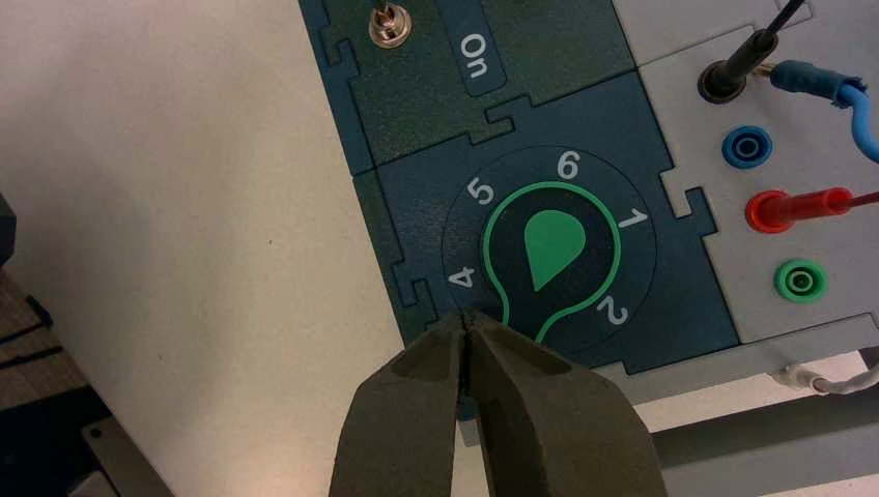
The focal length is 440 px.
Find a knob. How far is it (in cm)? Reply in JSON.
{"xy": [554, 251], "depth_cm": 13.4}
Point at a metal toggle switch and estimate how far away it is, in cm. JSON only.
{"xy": [389, 23], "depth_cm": 16.4}
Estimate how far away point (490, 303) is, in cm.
15.6
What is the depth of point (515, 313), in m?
0.147
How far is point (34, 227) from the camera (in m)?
0.308
